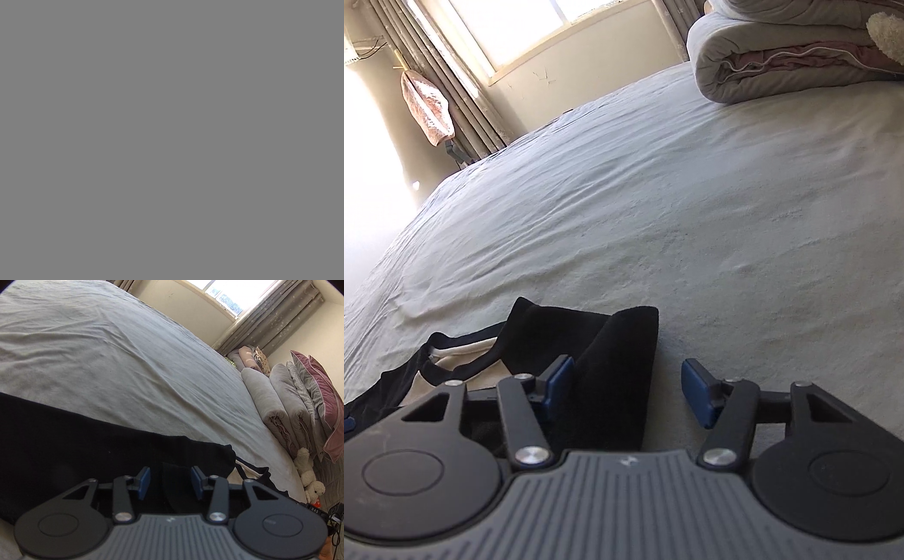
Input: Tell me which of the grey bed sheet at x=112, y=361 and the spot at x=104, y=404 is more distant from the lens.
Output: grey bed sheet at x=112, y=361
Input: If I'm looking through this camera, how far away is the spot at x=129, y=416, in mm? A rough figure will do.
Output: 203
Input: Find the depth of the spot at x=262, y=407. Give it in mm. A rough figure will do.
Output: 718
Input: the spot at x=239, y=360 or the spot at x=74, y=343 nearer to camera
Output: spot at x=74, y=343
